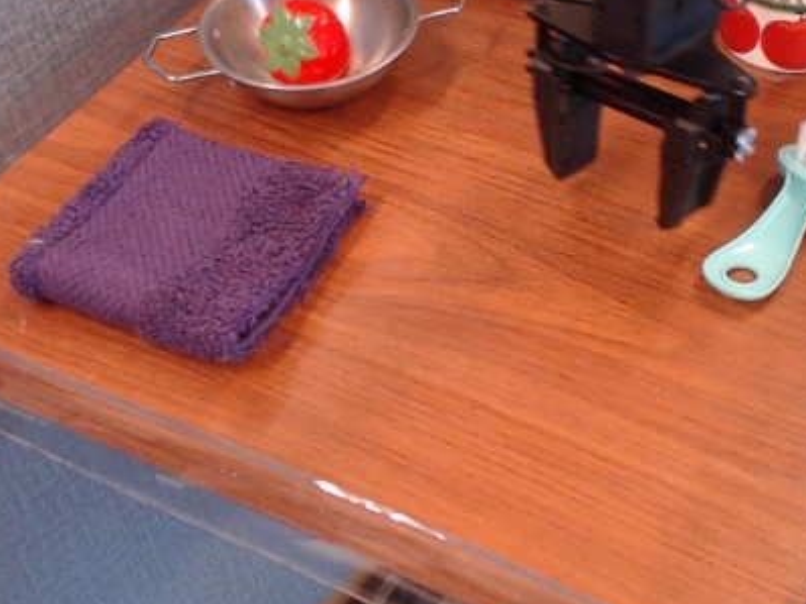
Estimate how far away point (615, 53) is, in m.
0.45
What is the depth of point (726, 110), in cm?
44.2
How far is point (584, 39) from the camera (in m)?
0.46
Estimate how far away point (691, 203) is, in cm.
45.8
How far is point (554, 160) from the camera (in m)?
0.50
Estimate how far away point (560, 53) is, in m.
0.48
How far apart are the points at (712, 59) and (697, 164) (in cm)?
3.8
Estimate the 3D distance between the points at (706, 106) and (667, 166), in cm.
2.8
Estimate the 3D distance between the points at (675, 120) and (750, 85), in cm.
3.1
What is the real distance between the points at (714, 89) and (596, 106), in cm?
6.6
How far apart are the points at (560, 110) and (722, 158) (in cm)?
6.6
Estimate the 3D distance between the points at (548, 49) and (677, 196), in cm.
7.9
